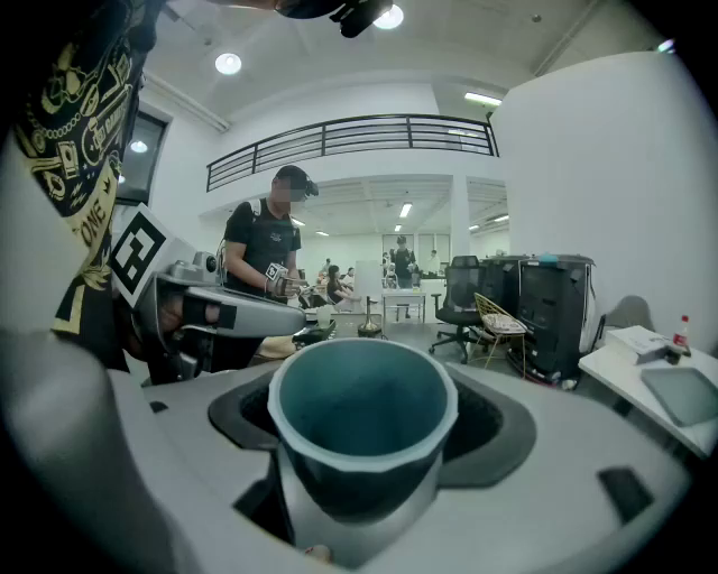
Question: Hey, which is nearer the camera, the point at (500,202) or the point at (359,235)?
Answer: The point at (500,202)

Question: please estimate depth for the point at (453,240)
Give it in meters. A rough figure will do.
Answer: 2.5 m

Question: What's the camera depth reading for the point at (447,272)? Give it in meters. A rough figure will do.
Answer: 2.1 m

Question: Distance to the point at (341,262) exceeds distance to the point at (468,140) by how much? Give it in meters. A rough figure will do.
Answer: 3.6 m

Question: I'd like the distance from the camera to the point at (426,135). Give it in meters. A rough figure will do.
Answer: 2.3 m

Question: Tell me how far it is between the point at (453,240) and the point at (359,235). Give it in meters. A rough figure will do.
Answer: 3.7 m

